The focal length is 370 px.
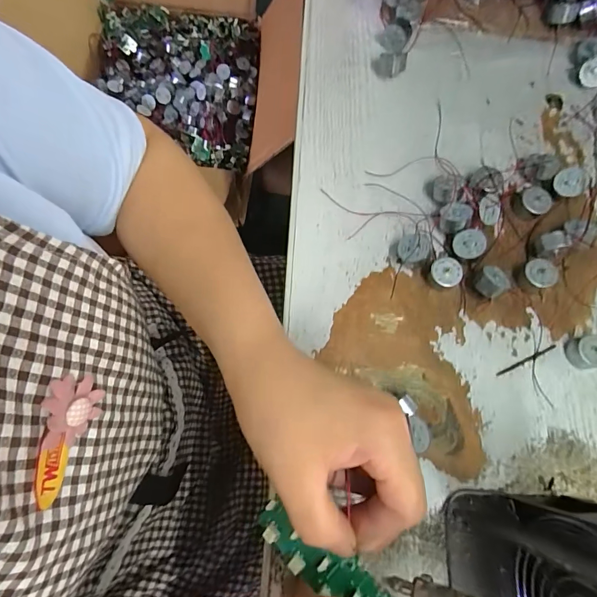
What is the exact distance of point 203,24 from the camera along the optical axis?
68.8 cm

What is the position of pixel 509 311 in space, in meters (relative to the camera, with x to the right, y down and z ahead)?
(0.161, 0.011, 0.297)

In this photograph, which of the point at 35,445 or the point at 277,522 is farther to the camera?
the point at 277,522

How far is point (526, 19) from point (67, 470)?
53.5 centimetres

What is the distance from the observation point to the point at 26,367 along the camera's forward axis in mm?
170

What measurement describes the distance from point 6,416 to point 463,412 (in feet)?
0.907

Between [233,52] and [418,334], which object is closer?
[418,334]

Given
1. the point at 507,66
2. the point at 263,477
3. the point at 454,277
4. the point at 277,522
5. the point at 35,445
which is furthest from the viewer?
the point at 263,477

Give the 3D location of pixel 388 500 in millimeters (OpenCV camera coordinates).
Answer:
(40, 92, 167)

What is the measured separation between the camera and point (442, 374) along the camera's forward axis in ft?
0.919

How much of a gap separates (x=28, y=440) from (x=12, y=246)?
92mm

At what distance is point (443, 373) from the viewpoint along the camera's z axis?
0.920ft

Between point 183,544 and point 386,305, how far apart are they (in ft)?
1.175

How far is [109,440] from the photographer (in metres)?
0.217

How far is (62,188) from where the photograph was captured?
0.697ft

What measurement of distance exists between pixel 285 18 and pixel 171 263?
0.636 metres

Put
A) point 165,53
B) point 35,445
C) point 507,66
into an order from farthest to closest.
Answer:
point 165,53, point 507,66, point 35,445

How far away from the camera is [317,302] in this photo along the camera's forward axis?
286 mm

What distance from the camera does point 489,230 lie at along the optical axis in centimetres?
31.0

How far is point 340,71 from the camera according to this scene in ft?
1.185

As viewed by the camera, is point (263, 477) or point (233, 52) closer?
point (263, 477)

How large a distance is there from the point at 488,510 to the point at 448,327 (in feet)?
0.414

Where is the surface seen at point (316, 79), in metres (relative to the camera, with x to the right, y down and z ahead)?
(0.016, -0.203, 0.359)
